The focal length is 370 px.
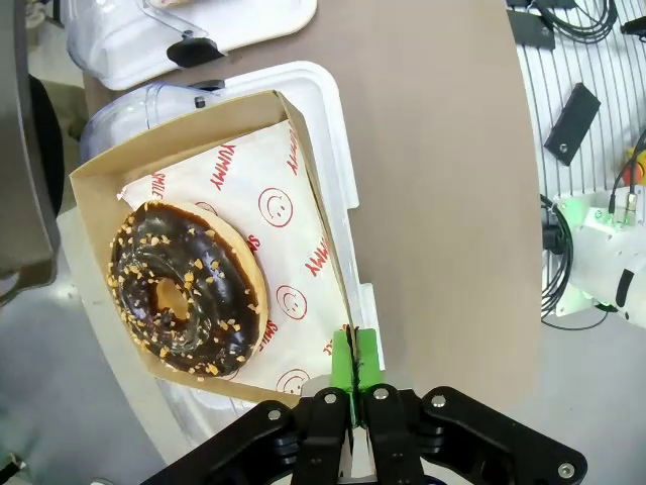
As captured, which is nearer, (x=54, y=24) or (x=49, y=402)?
(x=54, y=24)

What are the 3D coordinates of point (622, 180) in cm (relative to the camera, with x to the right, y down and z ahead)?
(56.3, -12.7, 51.4)

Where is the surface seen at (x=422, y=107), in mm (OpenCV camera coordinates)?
(121, -169, 409)

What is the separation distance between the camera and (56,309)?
5.187 feet

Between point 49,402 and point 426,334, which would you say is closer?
point 426,334

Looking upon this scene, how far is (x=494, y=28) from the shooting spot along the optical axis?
370 mm

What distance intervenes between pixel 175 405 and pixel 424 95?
1.519ft

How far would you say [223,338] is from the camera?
0.156 m

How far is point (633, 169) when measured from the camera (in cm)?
48.4

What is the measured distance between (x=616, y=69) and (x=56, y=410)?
122.09 inches

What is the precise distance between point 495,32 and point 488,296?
1.167 ft

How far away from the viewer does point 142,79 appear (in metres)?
0.393

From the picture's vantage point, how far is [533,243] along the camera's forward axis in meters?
0.449

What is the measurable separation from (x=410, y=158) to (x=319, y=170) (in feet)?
0.366

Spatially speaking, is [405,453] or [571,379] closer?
[405,453]

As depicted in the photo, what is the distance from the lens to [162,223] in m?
0.152

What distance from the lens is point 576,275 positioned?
557mm

